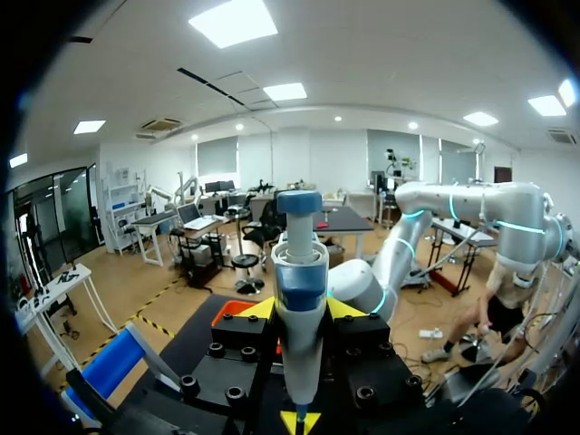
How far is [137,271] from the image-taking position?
2270 millimetres

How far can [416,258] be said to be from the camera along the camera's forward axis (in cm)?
268.5

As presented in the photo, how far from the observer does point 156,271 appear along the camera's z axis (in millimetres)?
2350

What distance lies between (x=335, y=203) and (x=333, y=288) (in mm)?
3107

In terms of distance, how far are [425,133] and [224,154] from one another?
230.24 inches

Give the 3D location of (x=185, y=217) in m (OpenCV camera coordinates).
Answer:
(-1.363, -0.119, 2.010)

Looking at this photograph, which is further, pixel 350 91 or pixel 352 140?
pixel 352 140

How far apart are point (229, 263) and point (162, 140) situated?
3747 millimetres

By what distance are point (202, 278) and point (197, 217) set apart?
0.81m

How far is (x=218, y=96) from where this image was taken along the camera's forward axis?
2.33m

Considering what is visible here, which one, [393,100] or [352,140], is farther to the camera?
[352,140]

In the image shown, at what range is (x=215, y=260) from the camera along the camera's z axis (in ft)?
8.55

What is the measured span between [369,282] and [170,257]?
3.48m

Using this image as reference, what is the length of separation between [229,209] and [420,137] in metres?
5.29

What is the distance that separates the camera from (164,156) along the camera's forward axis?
421.7cm

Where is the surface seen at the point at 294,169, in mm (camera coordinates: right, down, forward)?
(-148, -1533, 4938)

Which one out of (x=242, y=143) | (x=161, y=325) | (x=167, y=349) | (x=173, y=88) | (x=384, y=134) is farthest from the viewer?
(x=242, y=143)

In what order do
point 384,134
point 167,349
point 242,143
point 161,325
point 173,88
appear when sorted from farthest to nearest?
point 242,143
point 384,134
point 173,88
point 161,325
point 167,349

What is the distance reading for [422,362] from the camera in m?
0.97

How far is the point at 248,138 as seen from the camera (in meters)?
4.97

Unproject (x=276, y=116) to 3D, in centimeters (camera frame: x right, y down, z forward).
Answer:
(-48.9, -237.1, 362.8)

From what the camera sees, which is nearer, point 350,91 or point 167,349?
point 167,349

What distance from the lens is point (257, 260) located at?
2069mm
